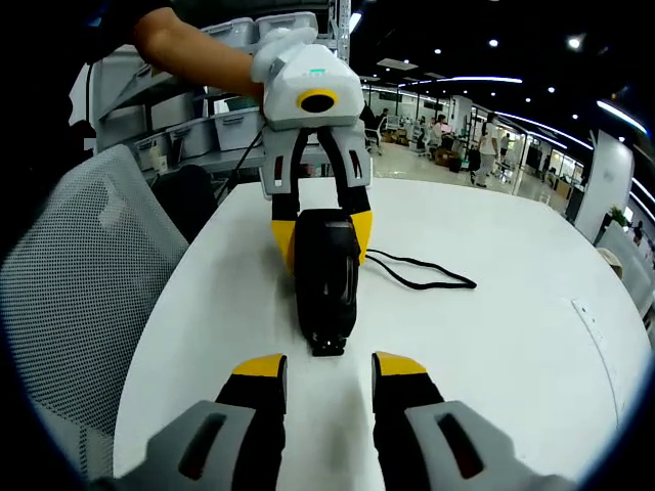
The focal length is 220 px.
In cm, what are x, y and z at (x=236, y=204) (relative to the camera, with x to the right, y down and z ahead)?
(-18.1, -9.3, 37.7)

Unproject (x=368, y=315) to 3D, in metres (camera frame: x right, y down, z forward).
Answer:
(0.034, 0.057, 0.189)

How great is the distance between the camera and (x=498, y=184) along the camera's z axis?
3421mm

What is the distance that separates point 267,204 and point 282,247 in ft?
0.715

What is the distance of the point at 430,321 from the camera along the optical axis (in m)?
0.181

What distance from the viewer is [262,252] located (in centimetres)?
26.0

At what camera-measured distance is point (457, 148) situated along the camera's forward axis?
12.799 ft

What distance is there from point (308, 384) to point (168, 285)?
0.651 ft

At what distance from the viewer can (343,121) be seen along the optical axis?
0.155m

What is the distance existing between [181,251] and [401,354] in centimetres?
31.1

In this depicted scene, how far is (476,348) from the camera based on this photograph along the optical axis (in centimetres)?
15.2

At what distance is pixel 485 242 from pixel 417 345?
0.245m

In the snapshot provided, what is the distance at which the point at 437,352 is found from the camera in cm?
15.4

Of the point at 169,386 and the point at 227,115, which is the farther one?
the point at 227,115

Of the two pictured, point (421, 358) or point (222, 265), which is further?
point (222, 265)

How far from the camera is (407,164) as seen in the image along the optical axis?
12.630 ft

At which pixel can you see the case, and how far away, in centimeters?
[325,345], 15.1 centimeters

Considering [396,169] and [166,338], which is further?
[396,169]
